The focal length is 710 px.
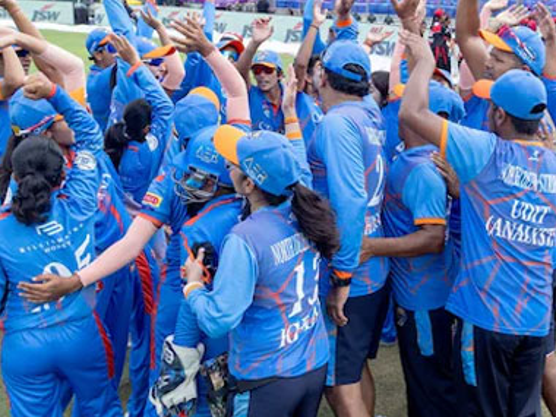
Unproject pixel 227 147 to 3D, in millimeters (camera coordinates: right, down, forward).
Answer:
(-212, -259, 3007)

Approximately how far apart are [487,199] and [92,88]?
3897 mm

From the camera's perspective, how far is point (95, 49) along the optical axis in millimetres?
6087

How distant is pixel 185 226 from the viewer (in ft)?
11.0

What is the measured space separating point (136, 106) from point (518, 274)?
8.85ft

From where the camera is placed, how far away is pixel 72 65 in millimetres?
4700

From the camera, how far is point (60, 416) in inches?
142

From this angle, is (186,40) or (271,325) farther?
(186,40)

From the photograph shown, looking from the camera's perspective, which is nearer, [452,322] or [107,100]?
[452,322]

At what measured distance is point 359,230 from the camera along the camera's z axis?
3494 millimetres

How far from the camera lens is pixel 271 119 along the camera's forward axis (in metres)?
5.89

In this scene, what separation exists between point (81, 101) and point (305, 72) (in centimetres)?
188

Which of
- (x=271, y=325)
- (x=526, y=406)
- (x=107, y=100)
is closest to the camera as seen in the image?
(x=271, y=325)

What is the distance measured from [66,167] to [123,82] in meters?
1.66

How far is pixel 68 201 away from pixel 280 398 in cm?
147

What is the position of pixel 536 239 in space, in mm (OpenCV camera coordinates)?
(1234, 147, 3404)

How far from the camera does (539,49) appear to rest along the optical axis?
449 cm

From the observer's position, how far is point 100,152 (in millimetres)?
4223

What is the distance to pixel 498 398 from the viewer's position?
3.46m

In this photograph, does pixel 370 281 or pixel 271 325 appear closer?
pixel 271 325

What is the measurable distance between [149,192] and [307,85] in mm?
2749

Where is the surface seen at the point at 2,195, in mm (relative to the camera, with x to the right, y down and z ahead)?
(-1520, -73, 3958)

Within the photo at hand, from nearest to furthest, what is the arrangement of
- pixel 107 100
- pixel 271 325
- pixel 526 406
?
1. pixel 271 325
2. pixel 526 406
3. pixel 107 100
